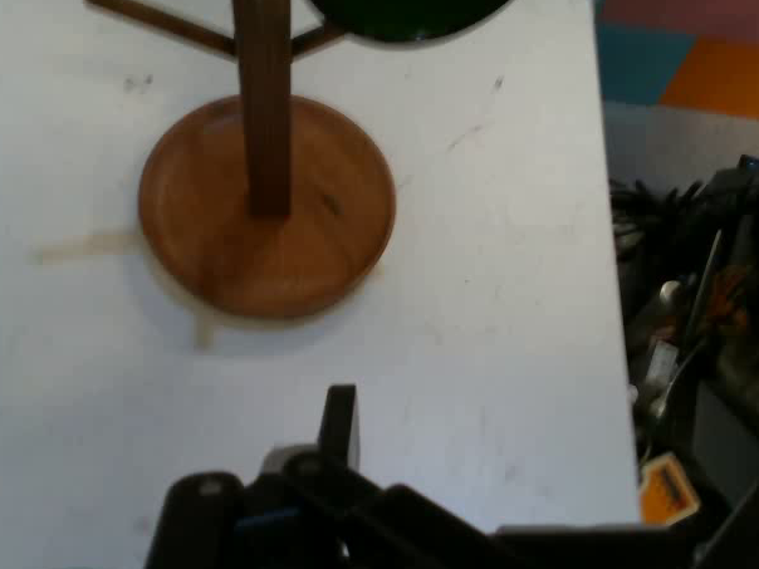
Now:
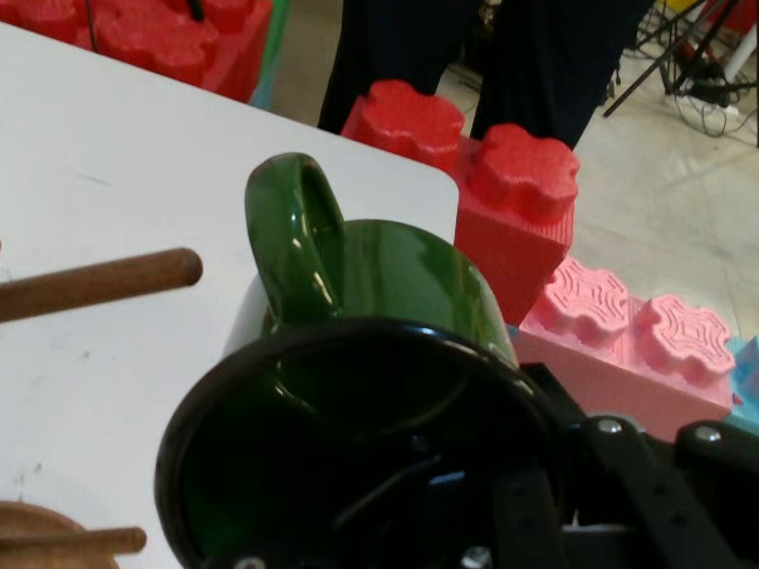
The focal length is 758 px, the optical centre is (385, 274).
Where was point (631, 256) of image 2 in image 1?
out of view
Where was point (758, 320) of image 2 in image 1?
out of view
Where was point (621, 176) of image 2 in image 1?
out of view
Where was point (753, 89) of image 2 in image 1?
out of view
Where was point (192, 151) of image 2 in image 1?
out of view
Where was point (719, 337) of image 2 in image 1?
out of view
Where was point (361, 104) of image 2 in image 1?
out of view
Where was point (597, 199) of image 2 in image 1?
out of view
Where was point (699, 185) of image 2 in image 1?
out of view
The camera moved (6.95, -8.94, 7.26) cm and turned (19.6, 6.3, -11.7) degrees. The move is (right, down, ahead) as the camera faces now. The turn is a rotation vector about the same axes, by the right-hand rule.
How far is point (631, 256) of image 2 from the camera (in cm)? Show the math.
Match in image 1: out of view, so can't triangulate
Depth: about 173.1 cm
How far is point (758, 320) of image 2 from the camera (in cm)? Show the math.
Match in image 1: out of view, so can't triangulate
Depth: about 170.4 cm
